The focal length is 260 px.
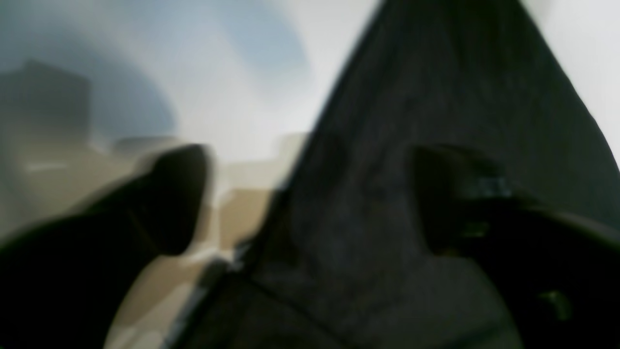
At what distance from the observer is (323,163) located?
0.158 meters

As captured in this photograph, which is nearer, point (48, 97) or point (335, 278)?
point (48, 97)

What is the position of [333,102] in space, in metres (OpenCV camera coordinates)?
(0.010, -0.043, 0.153)

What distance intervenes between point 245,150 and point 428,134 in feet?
0.389

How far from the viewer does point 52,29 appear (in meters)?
0.114

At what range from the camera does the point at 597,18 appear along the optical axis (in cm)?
19.8

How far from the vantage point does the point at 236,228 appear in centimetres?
15.0

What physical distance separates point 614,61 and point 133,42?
34.5cm

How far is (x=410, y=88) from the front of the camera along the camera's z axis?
0.544ft

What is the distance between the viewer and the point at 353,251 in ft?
0.570

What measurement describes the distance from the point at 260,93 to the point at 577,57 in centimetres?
24.3

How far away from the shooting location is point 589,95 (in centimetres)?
20.9

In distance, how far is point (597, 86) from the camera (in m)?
0.210

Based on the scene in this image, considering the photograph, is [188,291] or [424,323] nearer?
[188,291]

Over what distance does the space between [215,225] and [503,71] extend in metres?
0.217

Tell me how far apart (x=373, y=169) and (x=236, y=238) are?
9.3 centimetres

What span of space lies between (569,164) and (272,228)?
25.2 cm

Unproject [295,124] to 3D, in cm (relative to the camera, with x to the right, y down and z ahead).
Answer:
(-1.1, -3.0, 15.0)

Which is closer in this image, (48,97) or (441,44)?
(48,97)

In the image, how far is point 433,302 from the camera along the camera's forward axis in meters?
0.203

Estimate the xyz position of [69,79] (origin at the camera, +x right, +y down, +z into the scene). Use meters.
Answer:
(-0.113, -0.045, 0.119)
